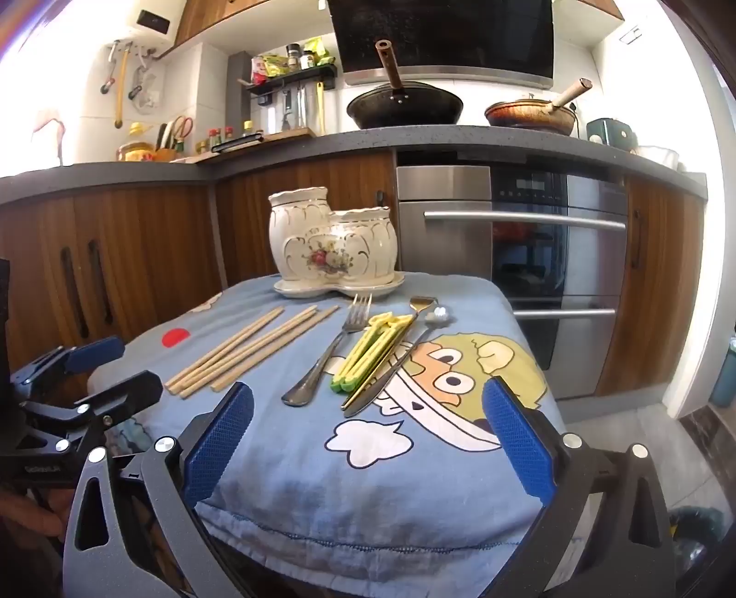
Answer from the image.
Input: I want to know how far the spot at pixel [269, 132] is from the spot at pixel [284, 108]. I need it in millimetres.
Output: 141 mm
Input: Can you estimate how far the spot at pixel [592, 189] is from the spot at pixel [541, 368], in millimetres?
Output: 468 mm
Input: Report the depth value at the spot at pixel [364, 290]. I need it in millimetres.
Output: 352 mm
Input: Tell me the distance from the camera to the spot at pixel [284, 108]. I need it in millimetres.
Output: 970 mm
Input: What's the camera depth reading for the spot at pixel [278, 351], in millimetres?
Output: 247 mm
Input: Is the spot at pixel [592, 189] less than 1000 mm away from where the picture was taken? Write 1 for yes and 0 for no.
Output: 1
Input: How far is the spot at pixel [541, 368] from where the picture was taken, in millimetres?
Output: 629 mm
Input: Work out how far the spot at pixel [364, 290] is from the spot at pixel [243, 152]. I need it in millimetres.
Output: 481 mm
